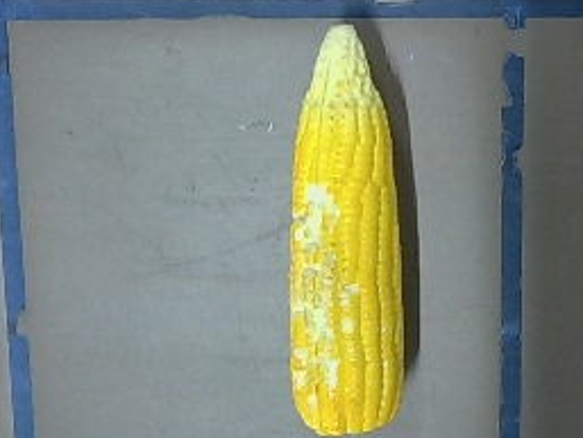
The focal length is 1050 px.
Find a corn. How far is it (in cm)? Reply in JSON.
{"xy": [343, 191], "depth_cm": 45.3}
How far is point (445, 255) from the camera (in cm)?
50.0
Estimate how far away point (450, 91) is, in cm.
48.6
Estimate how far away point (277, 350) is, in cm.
51.0
